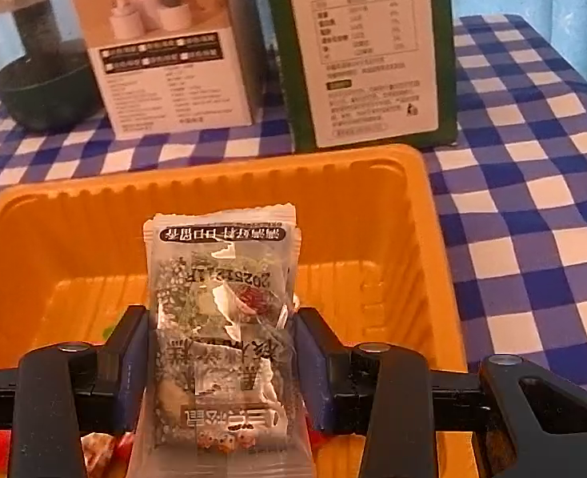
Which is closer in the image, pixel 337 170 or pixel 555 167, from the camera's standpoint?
pixel 337 170

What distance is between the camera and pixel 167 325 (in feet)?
0.455

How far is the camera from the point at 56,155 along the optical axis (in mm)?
536

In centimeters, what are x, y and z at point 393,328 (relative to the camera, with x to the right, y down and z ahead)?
(5.4, 4.8, 31.4)

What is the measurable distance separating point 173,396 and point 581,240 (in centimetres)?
30.4

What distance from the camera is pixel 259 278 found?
0.475 ft

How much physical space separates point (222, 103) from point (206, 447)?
1.373 ft

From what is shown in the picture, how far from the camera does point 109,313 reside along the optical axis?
366 mm

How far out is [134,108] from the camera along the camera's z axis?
20.54 inches

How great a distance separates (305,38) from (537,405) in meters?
0.347

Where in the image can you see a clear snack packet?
[223,329]

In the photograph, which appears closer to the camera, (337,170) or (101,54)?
(337,170)

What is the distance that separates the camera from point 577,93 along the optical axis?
0.477 meters

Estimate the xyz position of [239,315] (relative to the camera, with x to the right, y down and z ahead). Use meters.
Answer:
(-0.012, 0.018, 0.140)

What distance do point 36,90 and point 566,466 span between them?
57.5 centimetres

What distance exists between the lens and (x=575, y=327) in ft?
1.021

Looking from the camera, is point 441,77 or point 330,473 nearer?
point 330,473

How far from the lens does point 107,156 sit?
0.516 metres
